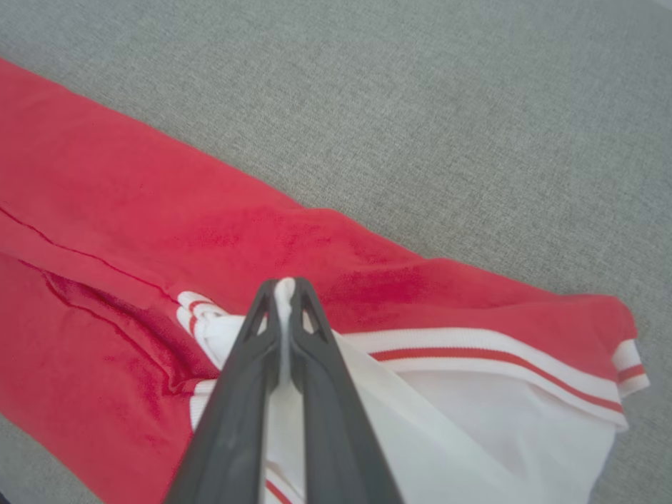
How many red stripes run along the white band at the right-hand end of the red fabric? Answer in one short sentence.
There is one red stripe along the white band.
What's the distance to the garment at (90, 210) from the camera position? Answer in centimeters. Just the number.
16.9
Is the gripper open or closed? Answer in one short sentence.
The gripper is closed.
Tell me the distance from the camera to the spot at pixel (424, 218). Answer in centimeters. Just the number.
17.8
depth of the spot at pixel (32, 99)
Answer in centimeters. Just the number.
18.9
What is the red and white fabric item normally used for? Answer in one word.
Wearing
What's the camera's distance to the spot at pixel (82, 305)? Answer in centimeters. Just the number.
15.4
